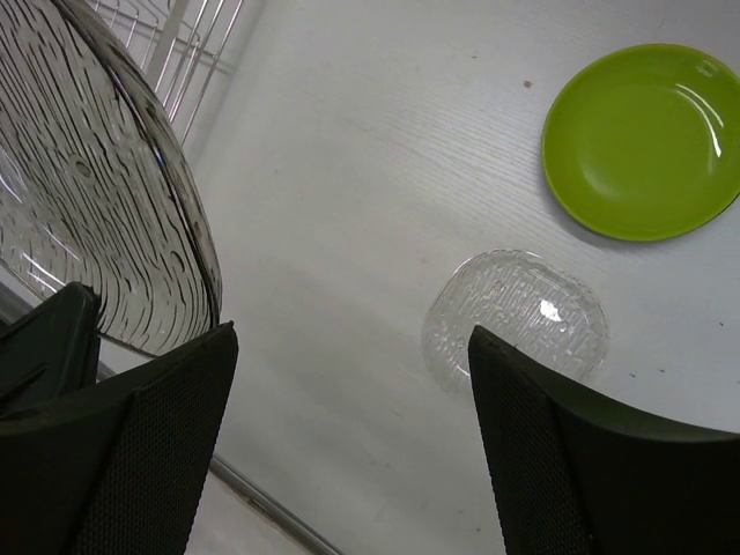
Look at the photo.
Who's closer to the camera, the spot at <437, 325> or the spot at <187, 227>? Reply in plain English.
Should be the spot at <187, 227>.

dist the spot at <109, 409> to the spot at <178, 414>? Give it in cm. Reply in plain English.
I'd say 2.6 centimetres.

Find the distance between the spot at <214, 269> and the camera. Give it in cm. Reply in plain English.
15.7 centimetres from the camera.

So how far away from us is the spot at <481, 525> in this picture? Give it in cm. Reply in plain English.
41.5 centimetres.

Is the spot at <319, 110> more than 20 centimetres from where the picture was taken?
yes

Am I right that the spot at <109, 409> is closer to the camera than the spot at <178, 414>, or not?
yes

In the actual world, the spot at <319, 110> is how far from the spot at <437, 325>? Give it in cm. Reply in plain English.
I get 24.6 centimetres.

